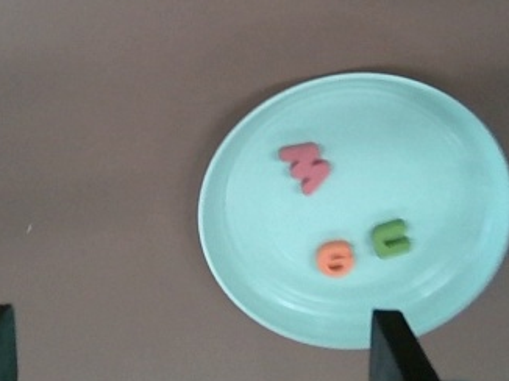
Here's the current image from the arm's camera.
Does the TCP fall short of the pale green plate at pixel (437,149) after 34 centimeters along its heading? -> nope
Before grasping the pale green plate at pixel (437,149), does the gripper need to go left? -> nope
